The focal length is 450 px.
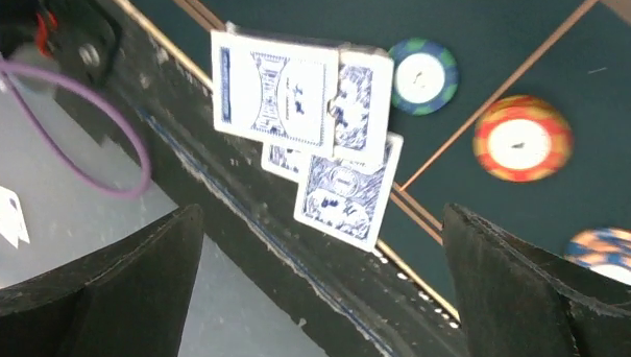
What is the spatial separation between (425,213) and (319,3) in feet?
0.47

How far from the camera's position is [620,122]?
0.21 metres

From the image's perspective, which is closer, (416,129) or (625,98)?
(625,98)

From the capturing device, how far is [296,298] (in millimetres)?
366

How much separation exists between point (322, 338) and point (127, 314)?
0.974 ft

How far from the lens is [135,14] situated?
13.25 inches

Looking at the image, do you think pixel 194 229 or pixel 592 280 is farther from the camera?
pixel 194 229

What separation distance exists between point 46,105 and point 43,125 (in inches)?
1.02

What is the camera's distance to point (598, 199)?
0.764ft

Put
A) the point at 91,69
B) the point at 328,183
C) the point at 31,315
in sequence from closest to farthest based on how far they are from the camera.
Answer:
the point at 31,315, the point at 328,183, the point at 91,69

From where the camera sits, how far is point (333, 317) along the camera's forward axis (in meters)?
0.36

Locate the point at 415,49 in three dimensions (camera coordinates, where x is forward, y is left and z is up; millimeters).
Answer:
(242, -54, 70)

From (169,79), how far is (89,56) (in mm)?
78

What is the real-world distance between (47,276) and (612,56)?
0.775ft

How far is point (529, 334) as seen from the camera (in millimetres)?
87

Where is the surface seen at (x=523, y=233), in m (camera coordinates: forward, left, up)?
(0.260, -0.120, -0.032)

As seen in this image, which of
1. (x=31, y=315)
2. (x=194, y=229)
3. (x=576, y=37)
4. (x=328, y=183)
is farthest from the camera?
(x=328, y=183)

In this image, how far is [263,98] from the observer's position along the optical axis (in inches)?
11.35

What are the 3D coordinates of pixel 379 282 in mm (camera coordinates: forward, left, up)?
(324, -45, -73)

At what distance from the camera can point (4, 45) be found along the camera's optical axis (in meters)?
0.42

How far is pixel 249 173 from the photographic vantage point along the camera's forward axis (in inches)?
13.43

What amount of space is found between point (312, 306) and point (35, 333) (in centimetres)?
30.9

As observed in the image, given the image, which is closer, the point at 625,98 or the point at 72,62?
the point at 625,98
